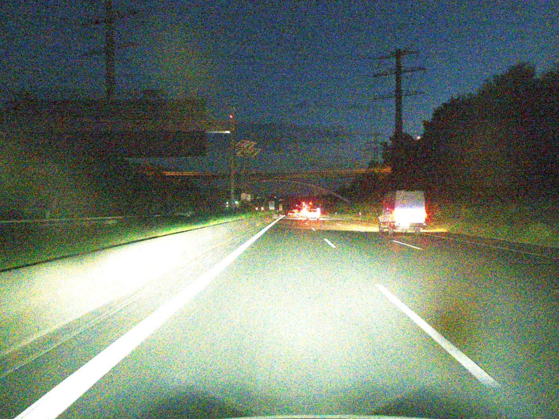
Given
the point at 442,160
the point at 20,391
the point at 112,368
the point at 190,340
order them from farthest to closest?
the point at 442,160
the point at 190,340
the point at 112,368
the point at 20,391

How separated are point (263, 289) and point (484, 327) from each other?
14.8 feet

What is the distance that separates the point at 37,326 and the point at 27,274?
595 mm

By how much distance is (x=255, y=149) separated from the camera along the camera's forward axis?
5648cm

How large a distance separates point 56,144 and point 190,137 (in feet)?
33.3

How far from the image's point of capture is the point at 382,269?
14223 mm

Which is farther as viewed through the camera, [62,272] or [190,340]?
[62,272]

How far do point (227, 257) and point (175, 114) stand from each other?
27953 millimetres

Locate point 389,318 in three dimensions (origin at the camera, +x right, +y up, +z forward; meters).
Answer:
(1.55, -1.46, 7.88)

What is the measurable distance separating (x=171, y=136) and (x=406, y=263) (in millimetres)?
30923

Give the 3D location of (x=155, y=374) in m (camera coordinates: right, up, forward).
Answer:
(-1.12, -1.43, 5.18)

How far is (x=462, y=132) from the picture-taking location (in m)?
68.2

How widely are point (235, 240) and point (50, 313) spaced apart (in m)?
19.1

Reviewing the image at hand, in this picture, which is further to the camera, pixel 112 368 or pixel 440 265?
pixel 440 265

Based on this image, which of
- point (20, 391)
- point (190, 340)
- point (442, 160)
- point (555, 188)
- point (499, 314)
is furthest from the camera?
point (442, 160)

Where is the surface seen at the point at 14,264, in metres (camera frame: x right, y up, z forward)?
(-3.05, -0.60, 6.65)

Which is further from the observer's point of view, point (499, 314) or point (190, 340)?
point (499, 314)

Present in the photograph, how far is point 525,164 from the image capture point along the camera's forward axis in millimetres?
44146

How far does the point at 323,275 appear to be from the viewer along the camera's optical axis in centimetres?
1282

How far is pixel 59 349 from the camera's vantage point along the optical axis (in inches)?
242

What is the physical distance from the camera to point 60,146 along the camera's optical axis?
4378cm

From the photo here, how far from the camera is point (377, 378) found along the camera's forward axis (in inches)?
200

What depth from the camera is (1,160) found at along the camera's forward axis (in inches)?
2175
